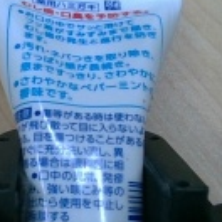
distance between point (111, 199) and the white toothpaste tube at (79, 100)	2cm.
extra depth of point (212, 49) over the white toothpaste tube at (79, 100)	5cm.
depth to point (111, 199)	8cm.
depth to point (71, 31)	8cm.
